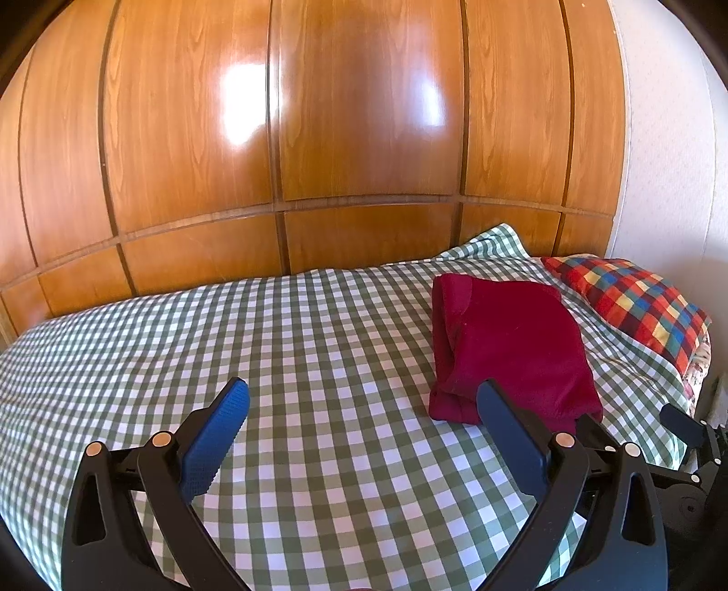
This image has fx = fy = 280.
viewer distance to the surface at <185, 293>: 47.2 cm.
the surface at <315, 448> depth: 23.4 cm.
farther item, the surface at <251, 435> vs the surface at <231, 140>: The surface at <231, 140>.
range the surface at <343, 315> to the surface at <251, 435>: 22.7 cm.
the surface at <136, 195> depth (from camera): 39.4 cm.
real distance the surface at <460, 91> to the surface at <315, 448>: 66.9 cm.
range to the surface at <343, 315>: 42.0 cm.
